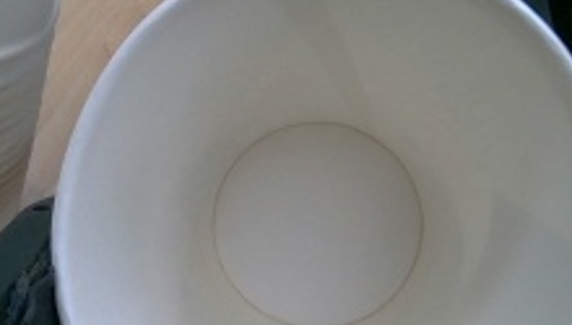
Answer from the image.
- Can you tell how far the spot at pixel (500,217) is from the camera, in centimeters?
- Around 9.5 cm
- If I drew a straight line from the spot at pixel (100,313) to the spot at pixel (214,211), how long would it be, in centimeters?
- Around 5.2 cm
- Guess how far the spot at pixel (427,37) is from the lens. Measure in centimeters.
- Around 9.1 cm
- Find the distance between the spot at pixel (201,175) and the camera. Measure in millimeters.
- Around 116 mm
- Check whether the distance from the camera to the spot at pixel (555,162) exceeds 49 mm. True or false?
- True
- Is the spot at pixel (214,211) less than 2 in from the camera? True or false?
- False
